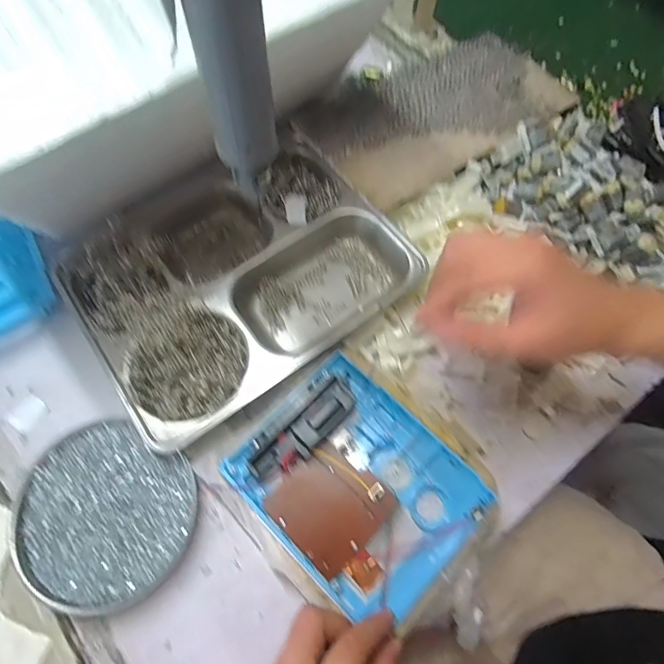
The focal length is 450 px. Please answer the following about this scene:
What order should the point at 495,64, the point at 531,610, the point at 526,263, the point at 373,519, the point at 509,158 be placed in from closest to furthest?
the point at 526,263
the point at 373,519
the point at 531,610
the point at 509,158
the point at 495,64

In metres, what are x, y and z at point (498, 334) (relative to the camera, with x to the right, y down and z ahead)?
(0.101, 0.002, 0.276)

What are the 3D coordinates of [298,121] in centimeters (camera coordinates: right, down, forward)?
(-3.5, -22.5, 48.5)

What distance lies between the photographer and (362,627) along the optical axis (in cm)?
29.2

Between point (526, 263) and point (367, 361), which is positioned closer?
point (526, 263)

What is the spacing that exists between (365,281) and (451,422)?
156mm

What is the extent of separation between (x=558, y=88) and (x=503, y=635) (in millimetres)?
579

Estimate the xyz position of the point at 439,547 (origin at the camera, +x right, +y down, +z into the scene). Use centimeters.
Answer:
(7.8, 15.7, 33.0)

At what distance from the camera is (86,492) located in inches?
14.25

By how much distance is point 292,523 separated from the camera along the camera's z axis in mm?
330

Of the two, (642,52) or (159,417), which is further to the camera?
(642,52)

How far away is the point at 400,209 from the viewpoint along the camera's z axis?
45.5cm

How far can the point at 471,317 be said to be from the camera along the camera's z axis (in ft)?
0.92

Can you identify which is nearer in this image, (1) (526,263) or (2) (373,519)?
(1) (526,263)

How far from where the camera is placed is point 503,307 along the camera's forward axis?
10.71 inches

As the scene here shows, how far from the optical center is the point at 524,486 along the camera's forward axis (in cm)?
37.5

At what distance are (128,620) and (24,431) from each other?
0.589ft

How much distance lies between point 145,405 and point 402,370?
0.22 metres

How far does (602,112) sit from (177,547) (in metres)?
0.64

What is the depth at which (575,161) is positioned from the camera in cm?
46.7

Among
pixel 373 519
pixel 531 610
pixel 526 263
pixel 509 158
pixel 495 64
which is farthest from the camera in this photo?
pixel 495 64

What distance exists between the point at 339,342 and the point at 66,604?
28.5 cm

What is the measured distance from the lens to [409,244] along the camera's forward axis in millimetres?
422
